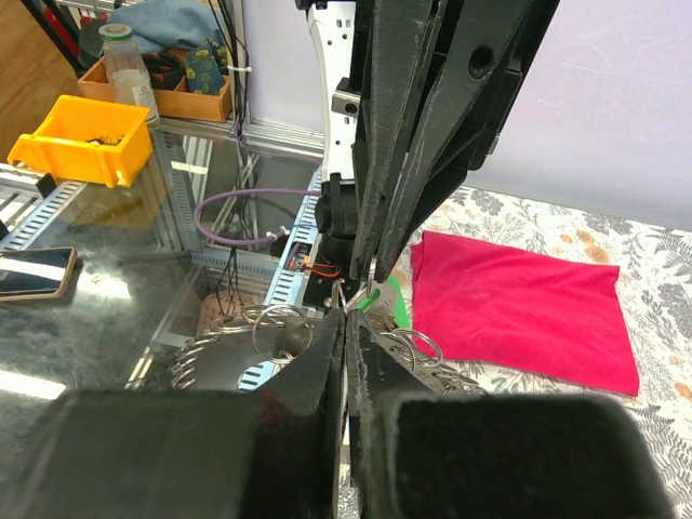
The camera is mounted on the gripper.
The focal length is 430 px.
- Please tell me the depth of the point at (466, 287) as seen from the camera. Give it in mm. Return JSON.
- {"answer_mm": 588}
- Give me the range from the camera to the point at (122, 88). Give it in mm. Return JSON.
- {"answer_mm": 700}
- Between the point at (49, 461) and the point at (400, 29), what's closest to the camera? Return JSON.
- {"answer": "point at (49, 461)"}
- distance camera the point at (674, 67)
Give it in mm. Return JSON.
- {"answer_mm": 631}
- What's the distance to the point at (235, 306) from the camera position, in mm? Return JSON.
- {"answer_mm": 548}
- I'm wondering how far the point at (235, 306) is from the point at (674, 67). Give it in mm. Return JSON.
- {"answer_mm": 732}
